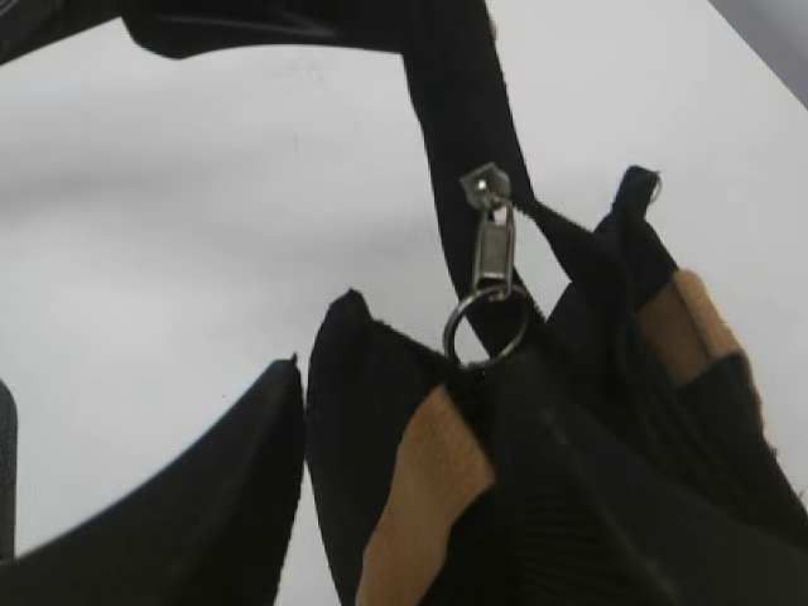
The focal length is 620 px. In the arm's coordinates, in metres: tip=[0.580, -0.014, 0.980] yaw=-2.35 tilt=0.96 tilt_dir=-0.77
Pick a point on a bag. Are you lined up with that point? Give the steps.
Bag: at (590, 466)
Spot straight below the gripper: (401, 554)
Gap right in the image ≈ 0.025 m
Gap up in the image ≈ -0.019 m (measured in the arm's xy plane; from this camera angle, the point appears above the landing spot)
Image right, in the arm's axes = (cos(yaw), sin(yaw)) = (cos(-2.35), sin(-2.35)) = (-0.703, -0.711)
Image up, in the arm's axes = (-sin(yaw), cos(yaw)) = (0.711, -0.703)
Move = gap right · image right + gap up · image up = 0.025 · (-0.703, -0.711) + (-0.019) · (0.711, -0.703) = (-0.031, -0.004) m
Target = tip + move = (0.580, -0.014) + (-0.031, -0.004) = (0.549, -0.018) m
Length of the move = √((-0.031)² + (-0.004)²) = 0.031 m
Lined up (within 0.02 m)? 0.031 ≥ 0.02, so no
